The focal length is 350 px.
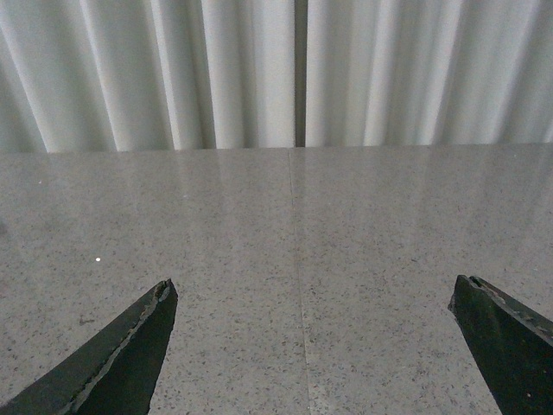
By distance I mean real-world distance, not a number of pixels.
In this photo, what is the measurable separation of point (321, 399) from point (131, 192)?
0.416 meters

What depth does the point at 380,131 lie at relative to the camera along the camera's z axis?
68.7 centimetres

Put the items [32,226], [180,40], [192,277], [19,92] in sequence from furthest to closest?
[19,92] > [180,40] > [32,226] > [192,277]

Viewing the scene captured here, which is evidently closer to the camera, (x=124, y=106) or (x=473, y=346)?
(x=473, y=346)

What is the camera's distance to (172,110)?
664 millimetres

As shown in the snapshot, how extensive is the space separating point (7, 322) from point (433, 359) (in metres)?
0.361

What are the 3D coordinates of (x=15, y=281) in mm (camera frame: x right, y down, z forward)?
(-267, 71, 349)

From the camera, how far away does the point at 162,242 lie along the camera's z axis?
406 millimetres

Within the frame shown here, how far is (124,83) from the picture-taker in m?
0.648

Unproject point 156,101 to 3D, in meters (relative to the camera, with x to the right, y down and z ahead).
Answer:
(-0.245, -0.225, 0.701)

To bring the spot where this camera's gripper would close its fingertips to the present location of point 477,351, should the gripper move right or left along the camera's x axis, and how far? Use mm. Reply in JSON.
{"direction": "right", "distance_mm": 45}

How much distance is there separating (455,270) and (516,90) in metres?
0.500

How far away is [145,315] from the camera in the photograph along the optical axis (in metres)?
0.081

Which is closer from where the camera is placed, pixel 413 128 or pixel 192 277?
pixel 192 277

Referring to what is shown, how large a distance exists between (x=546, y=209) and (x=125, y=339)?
55.9 centimetres

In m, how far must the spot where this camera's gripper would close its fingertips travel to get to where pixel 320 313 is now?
0.219

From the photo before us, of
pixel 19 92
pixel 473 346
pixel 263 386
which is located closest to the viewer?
pixel 473 346

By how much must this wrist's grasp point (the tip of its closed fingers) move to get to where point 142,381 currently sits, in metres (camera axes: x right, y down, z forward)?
(-0.039, 0.017, -0.021)

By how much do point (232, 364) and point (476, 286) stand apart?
21.6 centimetres

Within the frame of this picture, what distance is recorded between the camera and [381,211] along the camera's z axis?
46.5 centimetres

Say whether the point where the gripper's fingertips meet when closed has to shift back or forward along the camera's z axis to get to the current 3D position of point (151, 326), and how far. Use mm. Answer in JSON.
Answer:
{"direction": "back", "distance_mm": 18}

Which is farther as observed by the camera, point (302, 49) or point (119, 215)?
point (302, 49)

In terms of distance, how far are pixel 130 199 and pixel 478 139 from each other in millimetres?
678

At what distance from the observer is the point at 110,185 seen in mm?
549

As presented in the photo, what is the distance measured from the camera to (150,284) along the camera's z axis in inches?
13.52

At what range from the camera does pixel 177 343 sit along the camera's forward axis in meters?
0.279

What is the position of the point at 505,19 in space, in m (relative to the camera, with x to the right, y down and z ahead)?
(0.398, -0.335, 0.594)
